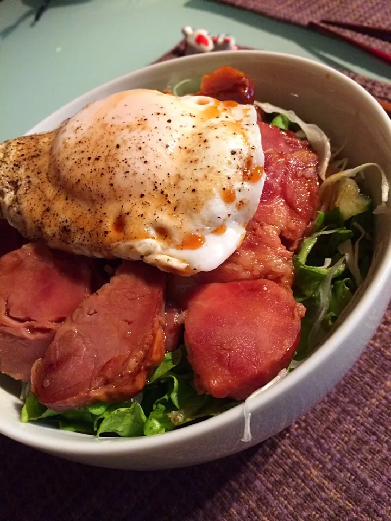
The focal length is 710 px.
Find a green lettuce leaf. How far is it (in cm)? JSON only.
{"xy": [124, 421], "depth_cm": 22.6}
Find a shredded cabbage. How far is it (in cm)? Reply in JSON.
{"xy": [309, 134], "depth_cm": 27.5}
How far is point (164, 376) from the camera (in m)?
0.236
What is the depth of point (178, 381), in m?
0.234
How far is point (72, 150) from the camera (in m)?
0.243
